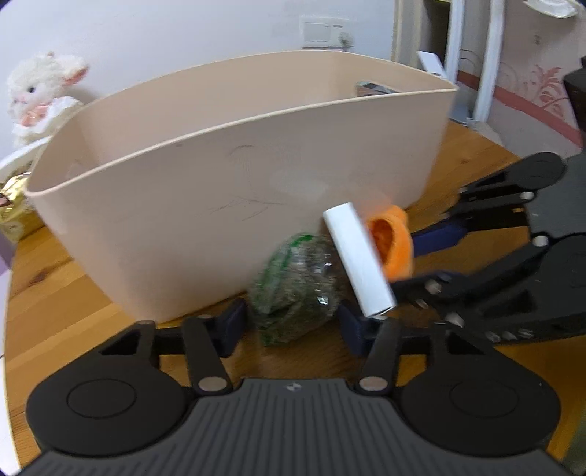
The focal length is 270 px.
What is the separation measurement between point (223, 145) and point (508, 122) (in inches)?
32.46

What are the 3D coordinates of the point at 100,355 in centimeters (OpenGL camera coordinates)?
(-5.7, -3.5, -6.1)

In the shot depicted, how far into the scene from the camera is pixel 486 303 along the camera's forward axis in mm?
93

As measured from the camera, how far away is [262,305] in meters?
0.135

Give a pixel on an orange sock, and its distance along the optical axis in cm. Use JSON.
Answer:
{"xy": [394, 243], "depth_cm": 15.6}

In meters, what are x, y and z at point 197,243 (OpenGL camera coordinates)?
(-0.042, -0.002, -0.117)

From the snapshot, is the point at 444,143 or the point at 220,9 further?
the point at 220,9

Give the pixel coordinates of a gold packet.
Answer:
(11,209)

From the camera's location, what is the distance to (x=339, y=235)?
0.470 ft

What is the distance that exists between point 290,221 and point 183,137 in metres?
0.072

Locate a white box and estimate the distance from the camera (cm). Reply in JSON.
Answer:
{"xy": [361, 260], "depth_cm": 13.8}

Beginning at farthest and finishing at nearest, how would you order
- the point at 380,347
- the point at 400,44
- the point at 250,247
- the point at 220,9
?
the point at 400,44, the point at 220,9, the point at 250,247, the point at 380,347

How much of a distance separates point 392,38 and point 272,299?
929mm

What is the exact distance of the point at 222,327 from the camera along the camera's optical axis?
0.104 metres

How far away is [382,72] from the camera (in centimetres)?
22.6

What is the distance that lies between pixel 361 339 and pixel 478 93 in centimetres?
85.3

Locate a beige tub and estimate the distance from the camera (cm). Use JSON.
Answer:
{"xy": [220, 190], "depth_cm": 10.3}

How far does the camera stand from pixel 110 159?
0.213 metres

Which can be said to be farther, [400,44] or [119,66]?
[400,44]

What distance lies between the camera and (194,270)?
12.9 cm

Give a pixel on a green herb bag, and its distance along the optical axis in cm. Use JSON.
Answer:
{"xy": [297, 289], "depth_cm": 13.5}

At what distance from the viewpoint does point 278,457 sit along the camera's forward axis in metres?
0.038
